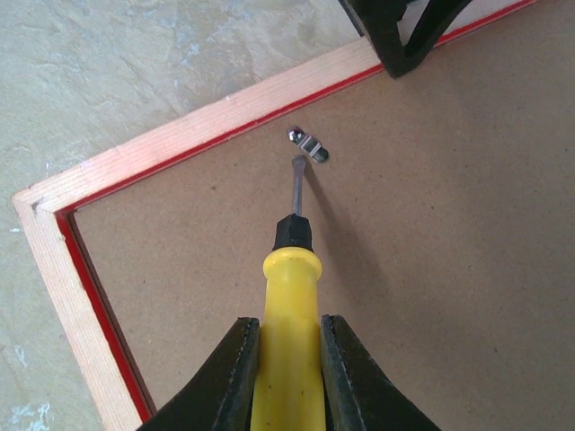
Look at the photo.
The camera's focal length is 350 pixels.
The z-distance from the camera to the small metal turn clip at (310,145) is 17 cm.
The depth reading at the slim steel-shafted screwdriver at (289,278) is 10 cm.
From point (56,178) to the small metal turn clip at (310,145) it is 13 cm.
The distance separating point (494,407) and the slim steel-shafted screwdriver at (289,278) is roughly 13 cm.
